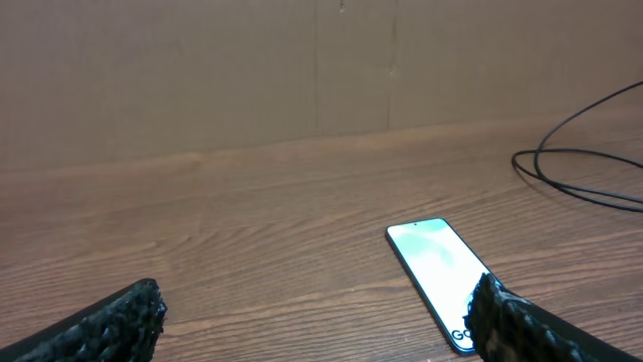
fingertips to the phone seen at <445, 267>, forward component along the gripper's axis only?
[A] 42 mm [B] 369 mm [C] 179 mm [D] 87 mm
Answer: C
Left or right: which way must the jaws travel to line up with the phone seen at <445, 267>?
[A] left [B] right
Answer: B
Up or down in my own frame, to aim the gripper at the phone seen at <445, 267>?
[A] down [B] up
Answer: A
